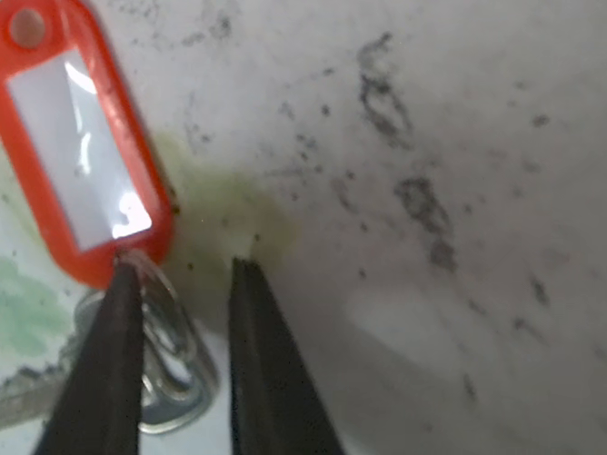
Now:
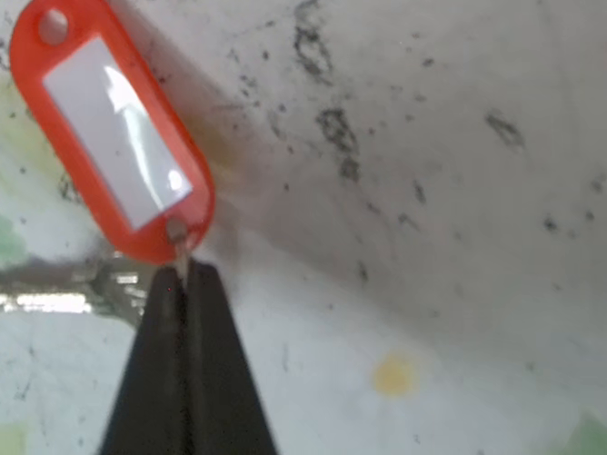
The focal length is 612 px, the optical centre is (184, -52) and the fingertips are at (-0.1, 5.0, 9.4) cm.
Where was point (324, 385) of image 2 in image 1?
out of view
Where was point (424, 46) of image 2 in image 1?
[533, 99]
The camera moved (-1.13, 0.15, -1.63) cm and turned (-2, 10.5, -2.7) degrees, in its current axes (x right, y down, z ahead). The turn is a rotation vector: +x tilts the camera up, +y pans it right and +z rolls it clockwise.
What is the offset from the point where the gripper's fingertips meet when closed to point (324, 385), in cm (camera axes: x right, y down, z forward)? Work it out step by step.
Same point in image 1: out of view, so can't triangulate
Estimated depth: about 11.4 cm
Right of the camera: about 2.6 cm
Down from the camera: about 7.6 cm
Offset = (right, down, depth) - fingertips = (2.6, 7.6, 11.4) - (-0.1, 5.0, 9.4) = (2.7, 2.6, 2.0) cm
If I closed now, would that point be between the fingertips? no
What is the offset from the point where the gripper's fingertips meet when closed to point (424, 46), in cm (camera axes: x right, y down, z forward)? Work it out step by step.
Same point in image 1: (533, 99)
Lens distortion: small
Corrected for the turn = (533, 99) rotated by (2, -10.5, 2.7) degrees = (389, 78)
Shift in x = 389 - 424 = -35 px
Pixels from centre = 389 - 184 = 205 px
Depth = (focal length * move right - pixels from centre * move ahead) / shift = (612 * (-1.13) - 205 * (-1.63)) / (-35) = (-691.56 - (-334.15)) / (-35) = -357.41 / (-35) = 10.2 cm
Right of the camera = (x - centre x) * depth / focal length = (424 - 184) * 10.2 / 612 = 4.0 cm
Down from the camera = (y - centre y) * depth / focal length = (46 - (-52)) * 10.2 / 612 = 1.6 cm
Offset = (right, down, depth) - fingertips = (4.0, 1.6, 10.2) - (-0.1, 5.0, 9.4) = (4.1, -3.4, 0.8) cm
If I closed now, would that point be between the fingertips? no
